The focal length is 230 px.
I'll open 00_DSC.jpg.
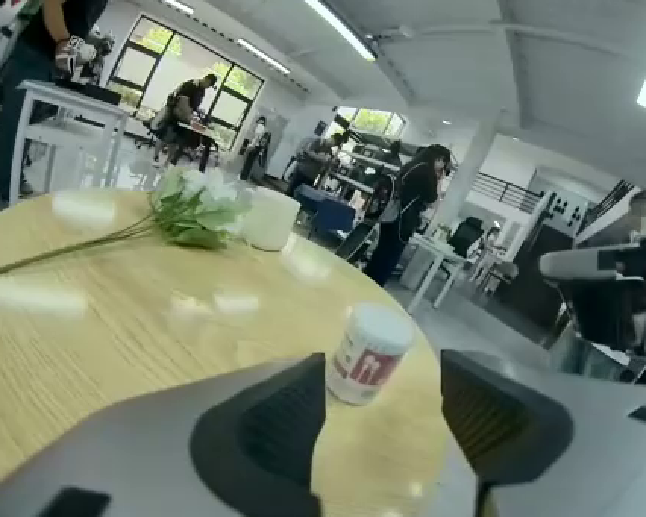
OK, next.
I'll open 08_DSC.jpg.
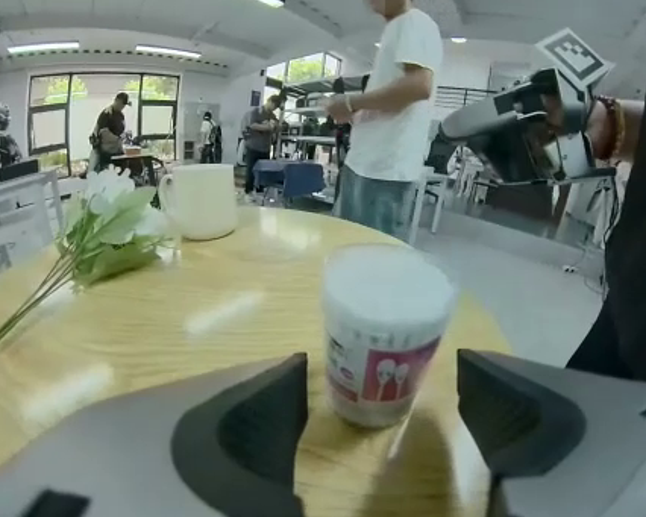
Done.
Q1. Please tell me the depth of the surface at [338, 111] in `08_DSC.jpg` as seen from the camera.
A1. 75 centimetres

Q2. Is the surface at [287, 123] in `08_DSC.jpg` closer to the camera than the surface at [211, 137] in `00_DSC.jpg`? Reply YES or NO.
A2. NO

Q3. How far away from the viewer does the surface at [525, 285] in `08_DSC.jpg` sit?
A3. 159 centimetres

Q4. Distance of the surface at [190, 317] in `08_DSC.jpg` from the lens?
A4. 18 centimetres

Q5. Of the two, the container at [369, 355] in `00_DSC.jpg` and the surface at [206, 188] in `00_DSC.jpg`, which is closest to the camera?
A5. the container at [369, 355] in `00_DSC.jpg`

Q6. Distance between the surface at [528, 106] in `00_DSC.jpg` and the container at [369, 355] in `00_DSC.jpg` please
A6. 340 centimetres

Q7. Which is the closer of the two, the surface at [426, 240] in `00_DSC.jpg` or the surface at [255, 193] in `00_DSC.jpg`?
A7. the surface at [255, 193] in `00_DSC.jpg`

